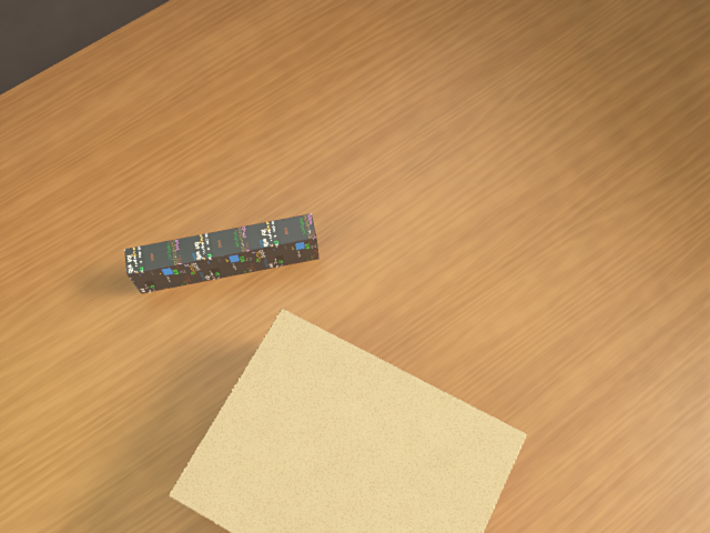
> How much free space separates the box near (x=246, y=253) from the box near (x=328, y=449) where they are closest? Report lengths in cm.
7.7 centimeters
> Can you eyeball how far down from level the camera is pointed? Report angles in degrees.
67°
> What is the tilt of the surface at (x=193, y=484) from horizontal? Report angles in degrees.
0°
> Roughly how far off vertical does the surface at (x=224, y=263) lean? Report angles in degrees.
0°
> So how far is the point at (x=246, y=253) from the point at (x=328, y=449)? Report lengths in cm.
21.1 centimeters
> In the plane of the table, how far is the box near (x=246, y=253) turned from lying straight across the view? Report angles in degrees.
12°
